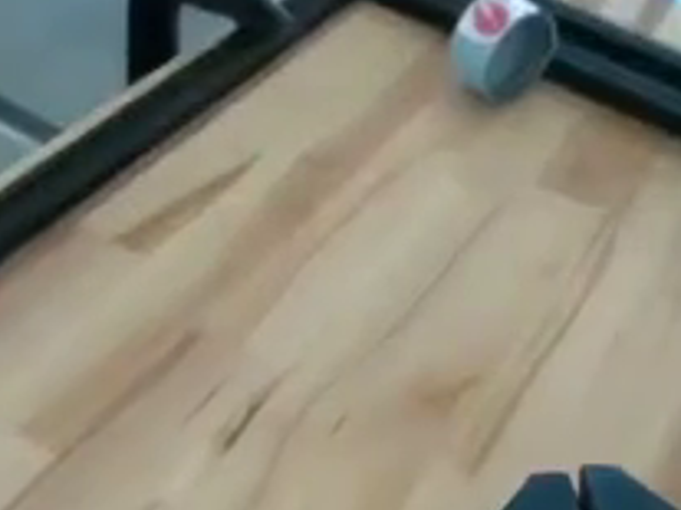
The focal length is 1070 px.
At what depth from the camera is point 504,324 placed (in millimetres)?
545

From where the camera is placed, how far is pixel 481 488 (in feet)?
1.531

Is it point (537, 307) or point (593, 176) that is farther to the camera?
point (593, 176)

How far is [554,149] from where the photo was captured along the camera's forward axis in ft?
2.178

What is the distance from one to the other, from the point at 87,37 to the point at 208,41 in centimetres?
157.7

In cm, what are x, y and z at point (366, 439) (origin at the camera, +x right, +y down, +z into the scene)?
(1.3, 8.3, 48.0)

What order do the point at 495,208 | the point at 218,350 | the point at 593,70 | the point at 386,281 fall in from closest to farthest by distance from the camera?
the point at 218,350, the point at 386,281, the point at 495,208, the point at 593,70

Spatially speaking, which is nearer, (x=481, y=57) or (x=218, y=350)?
(x=218, y=350)

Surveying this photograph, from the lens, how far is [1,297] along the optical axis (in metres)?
0.517

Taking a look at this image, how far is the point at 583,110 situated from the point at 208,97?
0.797 ft

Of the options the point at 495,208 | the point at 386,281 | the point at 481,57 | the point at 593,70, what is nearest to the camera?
the point at 386,281

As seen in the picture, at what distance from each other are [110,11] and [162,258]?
1.798 m

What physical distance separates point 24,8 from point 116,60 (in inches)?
9.43

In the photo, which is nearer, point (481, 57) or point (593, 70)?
point (481, 57)

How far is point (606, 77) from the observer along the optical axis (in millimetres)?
710

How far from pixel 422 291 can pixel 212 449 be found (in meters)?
0.147

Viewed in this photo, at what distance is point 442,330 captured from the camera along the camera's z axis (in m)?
0.537

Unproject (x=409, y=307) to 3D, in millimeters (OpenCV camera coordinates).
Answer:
(37, 27, 547)

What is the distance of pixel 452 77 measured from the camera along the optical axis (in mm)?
708

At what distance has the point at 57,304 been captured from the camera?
20.37 inches

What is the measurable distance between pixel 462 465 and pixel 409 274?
124 millimetres

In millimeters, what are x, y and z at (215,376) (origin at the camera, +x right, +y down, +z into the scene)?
(-55, 57, 498)

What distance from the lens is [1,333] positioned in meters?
0.502
